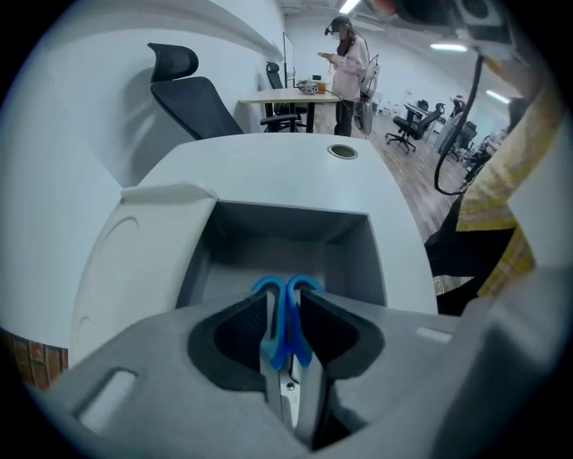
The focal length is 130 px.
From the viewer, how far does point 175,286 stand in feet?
0.22

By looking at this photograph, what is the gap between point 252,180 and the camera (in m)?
0.21

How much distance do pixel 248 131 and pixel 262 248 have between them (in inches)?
57.19

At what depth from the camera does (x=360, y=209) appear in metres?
0.17

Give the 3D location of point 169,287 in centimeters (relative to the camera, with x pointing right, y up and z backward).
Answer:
(-7.2, -3.7, -6.4)

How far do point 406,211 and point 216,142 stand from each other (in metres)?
0.45

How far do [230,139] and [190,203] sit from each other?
317 mm

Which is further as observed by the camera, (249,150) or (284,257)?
(249,150)

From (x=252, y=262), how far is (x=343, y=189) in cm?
16.4

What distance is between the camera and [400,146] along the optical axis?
62.51 inches

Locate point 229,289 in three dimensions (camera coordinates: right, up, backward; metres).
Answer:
(-0.064, -0.069, -0.138)

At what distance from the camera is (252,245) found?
16.3 centimetres

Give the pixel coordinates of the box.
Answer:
(287,236)

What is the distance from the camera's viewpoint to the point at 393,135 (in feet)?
5.25

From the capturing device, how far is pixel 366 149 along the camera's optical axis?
0.26m

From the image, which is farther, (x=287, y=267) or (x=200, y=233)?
(x=287, y=267)

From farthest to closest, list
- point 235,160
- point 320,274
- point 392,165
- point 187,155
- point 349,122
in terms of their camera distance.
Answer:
point 392,165
point 349,122
point 187,155
point 235,160
point 320,274

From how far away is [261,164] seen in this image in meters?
0.23
